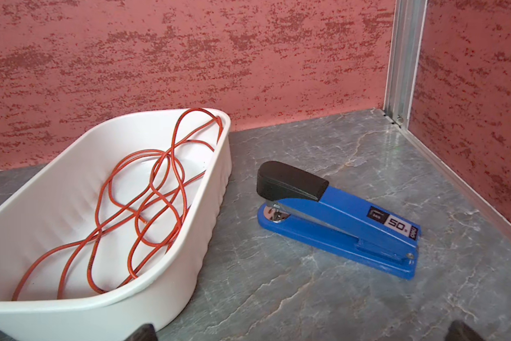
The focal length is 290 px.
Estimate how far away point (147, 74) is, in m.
0.408
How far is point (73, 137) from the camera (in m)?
0.434
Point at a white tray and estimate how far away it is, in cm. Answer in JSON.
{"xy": [79, 318], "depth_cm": 17.1}
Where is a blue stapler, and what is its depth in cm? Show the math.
Pixel: (340, 219)
Edges: (256, 189), (418, 247)
Apparent span = √((418 − 256)² + (247 − 189)²) = 172 px
Real span ≈ 14.0 cm
Distance = focal length × real span ÷ apparent span = 290 × 14.0 ÷ 172 = 23.6 cm
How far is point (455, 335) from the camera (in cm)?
8.7
